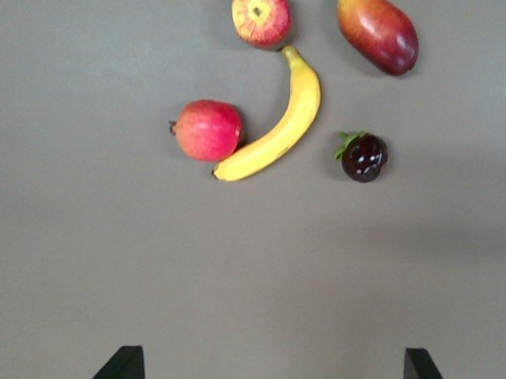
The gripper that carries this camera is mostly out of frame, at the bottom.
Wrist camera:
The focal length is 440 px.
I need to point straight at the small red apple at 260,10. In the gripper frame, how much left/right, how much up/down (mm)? Move 36mm to the left and 249mm up.
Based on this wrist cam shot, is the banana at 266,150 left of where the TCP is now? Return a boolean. true
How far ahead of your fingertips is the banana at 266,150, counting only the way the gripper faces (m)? Close to 0.399m.
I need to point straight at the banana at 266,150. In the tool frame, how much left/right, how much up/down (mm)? It's 34mm to the left and 94mm up in the gripper's frame.
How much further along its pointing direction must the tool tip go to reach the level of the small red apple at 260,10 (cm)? 35.3cm from the fingertips.
